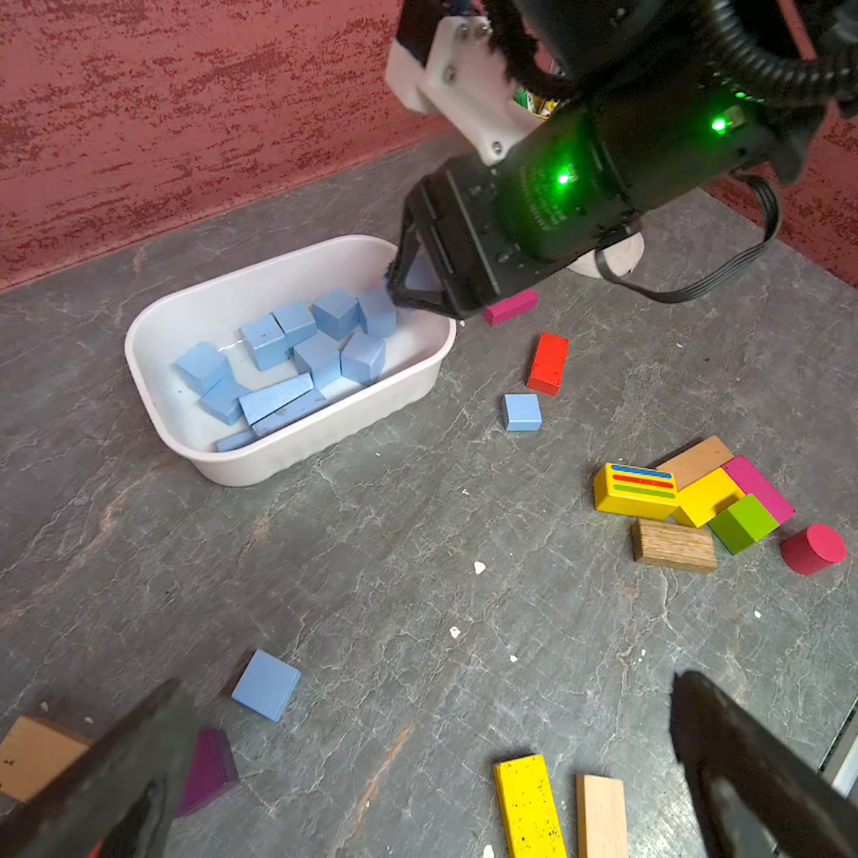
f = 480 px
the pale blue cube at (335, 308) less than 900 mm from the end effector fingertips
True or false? True
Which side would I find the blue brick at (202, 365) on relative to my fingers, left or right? Left
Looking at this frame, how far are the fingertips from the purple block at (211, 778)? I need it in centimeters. 24.2 cm
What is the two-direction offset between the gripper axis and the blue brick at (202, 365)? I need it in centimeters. Left: 19.2 cm, then down: 5.2 cm
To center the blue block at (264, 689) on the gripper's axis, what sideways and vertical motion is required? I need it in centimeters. Left: 10.4 cm, then down: 18.4 cm
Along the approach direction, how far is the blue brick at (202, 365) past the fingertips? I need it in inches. 12.6 in
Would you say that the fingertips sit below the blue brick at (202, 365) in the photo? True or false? True
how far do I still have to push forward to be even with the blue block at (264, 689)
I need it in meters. 0.135 m
